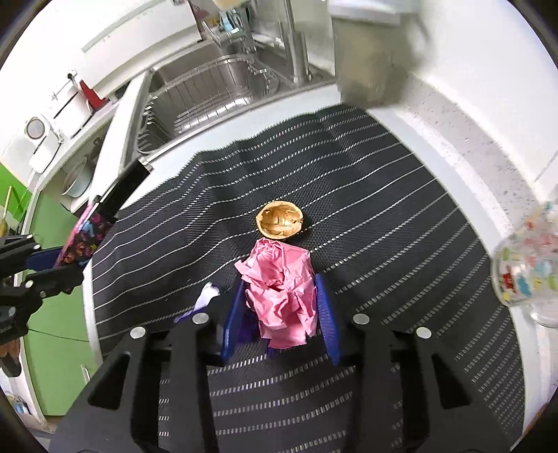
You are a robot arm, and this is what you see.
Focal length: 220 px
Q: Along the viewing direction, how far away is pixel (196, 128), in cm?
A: 27.3 cm.
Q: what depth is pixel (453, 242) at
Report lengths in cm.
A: The depth is 15.3 cm.
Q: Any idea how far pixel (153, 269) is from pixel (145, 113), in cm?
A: They're about 41.9 cm apart.
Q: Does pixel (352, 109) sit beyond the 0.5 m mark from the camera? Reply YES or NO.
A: NO
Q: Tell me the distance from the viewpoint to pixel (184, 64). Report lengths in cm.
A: Roughly 63.9 cm from the viewpoint.
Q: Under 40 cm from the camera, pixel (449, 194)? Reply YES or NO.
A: YES
